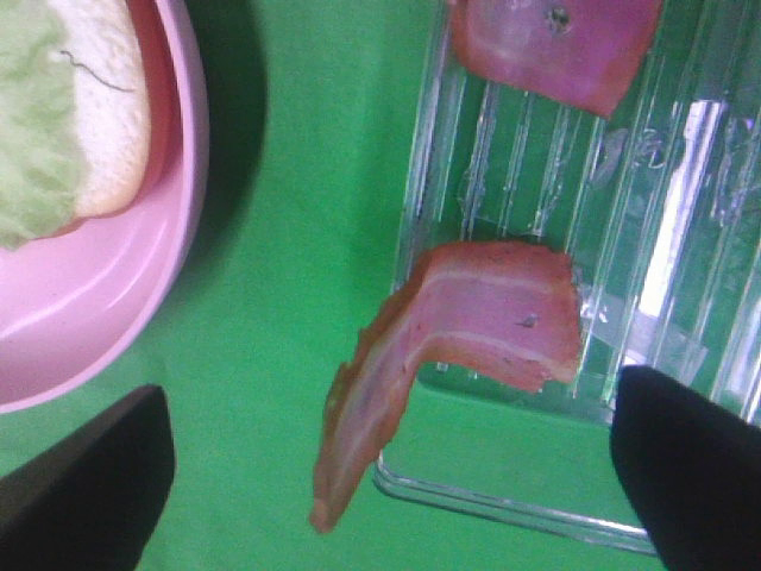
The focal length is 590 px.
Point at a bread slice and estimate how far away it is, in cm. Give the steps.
Location: (101, 48)
Endpoints: (76, 107), (148, 96)
Size in the image = sqrt((148 - 76)**2 + (107 - 96)**2) = 73 px
Physical size ~ 2.2 cm
Distance from the camera = focal length * physical size / size in the image = 590 * 2.2 / 73 = 17.8 cm
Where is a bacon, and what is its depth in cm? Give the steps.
Location: (574, 52)
Endpoints: (458, 58), (641, 58)
Size in the image = 641 - 458 = 183 px
Physical size ~ 5.3 cm
Distance from the camera = focal length * physical size / size in the image = 590 * 5.3 / 183 = 17.1 cm
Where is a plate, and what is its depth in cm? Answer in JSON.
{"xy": [83, 290], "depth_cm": 21.5}
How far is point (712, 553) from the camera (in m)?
0.089
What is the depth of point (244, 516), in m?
0.241
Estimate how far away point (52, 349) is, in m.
0.212
